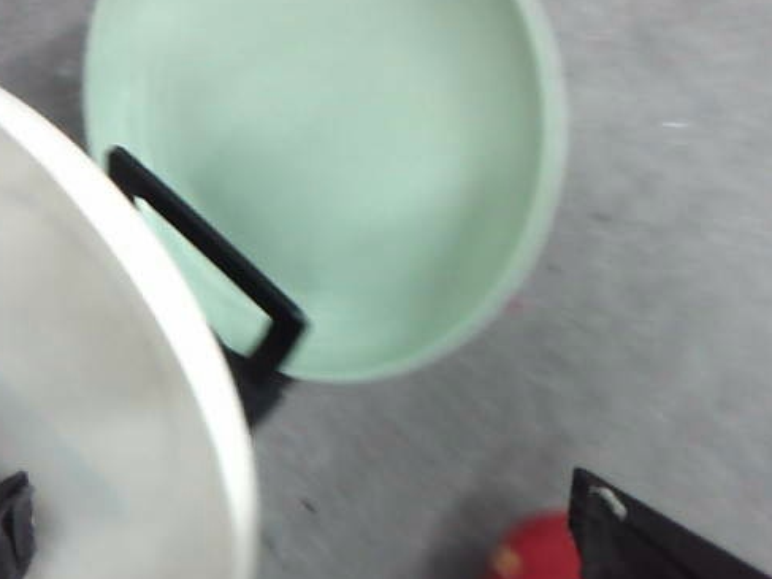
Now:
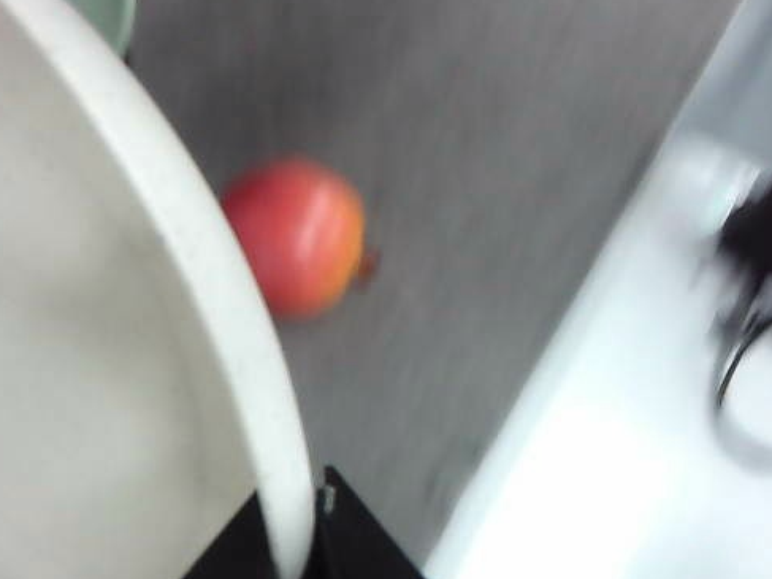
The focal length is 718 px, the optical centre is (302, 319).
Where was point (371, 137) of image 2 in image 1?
[636, 461]
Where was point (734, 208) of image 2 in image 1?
out of view
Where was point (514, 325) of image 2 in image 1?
out of view
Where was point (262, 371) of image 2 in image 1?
moved
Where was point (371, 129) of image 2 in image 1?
[636, 451]
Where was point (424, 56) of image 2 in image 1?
[694, 374]
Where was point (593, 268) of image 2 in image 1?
out of view
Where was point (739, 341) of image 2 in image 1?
out of view
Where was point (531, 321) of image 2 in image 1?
out of view
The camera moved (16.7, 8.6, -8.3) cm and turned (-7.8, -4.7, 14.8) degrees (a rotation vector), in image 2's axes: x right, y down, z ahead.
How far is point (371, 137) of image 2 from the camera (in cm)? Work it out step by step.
Same point in image 1: (636, 461)
Lens distortion: small
Without the rotation = (636, 461) rotated by (7.8, 4.7, -14.8) degrees = (720, 266)
Disparity in x = 720 - 371 = 349 px
Pixels from centre = 720 - 302 = 418 px
Depth = (focal length * move right - pixels from centre * move ahead) / disparity = (718 * 16.7 - 418 * (-8.3)) / 349 = (11990.6 - (-3469.4)) / 349 = 15460 / 349 = 44.3 cm
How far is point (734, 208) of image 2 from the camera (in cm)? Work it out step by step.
Same point in image 1: out of view, so can't triangulate
Depth ~ 43.4 cm
